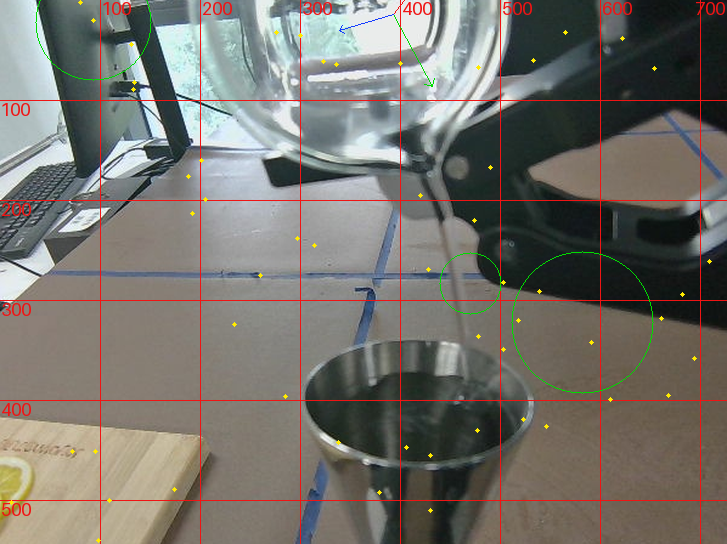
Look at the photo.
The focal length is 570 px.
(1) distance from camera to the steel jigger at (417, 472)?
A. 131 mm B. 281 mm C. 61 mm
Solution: A.
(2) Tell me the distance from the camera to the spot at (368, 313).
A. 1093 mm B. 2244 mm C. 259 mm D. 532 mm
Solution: D.
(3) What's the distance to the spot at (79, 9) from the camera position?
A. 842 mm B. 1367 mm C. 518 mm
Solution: A.
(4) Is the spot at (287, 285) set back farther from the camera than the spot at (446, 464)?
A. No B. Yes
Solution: B.
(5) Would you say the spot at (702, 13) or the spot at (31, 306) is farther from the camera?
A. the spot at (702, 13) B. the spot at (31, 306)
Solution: B.
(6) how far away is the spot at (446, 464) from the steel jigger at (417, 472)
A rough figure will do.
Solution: 7 mm.
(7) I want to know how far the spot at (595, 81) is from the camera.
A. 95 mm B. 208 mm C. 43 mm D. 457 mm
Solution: A.
